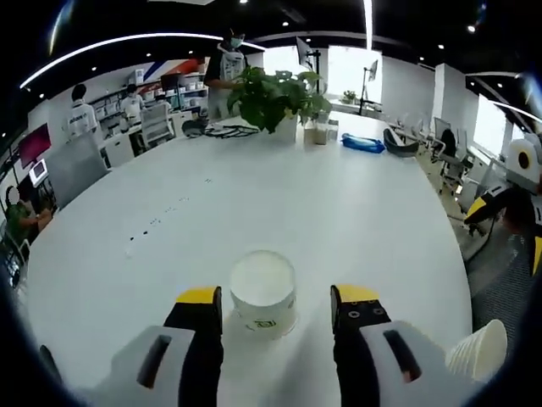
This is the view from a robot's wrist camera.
Q: I want to know how far the spot at (148, 119) is from the camera. Roughly is fine. Write numbers in words.
A: One thousand nine hundred sixty-eight millimetres.
Q: Give me the range from the camera to the spot at (137, 246). Roughly is fine. Write numbers in words.
A: Two hundred forty-six millimetres.
Q: is the spot at (229, 183) nearer to camera compared to the spot at (363, 89)
Yes or no?
A: Yes.
Q: Estimate the distance between the camera and the spot at (173, 152). Roughly is fine. Write numbers in words.
A: Six hundred forty-seven millimetres.
Q: What's the range from the camera to the spot at (336, 124)? Roughly is fine. Write numbers in words.
A: Six hundred sixty-two millimetres.
Q: From the spot at (148, 119), how far is the spot at (173, 152)? Roughly is fine. Write numbers in words.
A: Two thousand two hundred seventeen millimetres.
